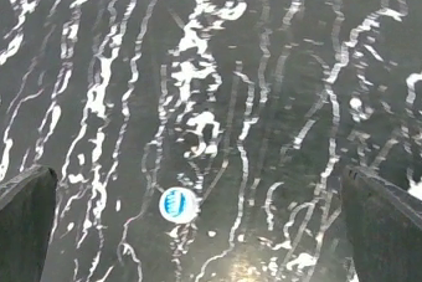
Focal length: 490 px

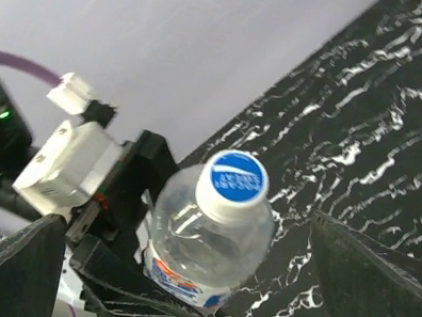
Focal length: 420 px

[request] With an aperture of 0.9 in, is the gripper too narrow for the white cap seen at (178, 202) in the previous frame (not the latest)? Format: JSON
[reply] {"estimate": true}
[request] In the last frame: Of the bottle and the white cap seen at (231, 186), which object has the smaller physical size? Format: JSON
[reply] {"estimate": "white cap"}
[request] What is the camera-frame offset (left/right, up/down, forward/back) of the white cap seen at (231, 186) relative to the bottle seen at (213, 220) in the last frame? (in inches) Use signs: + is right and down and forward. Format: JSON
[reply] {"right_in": 0.3, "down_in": -0.7, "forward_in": -0.5}
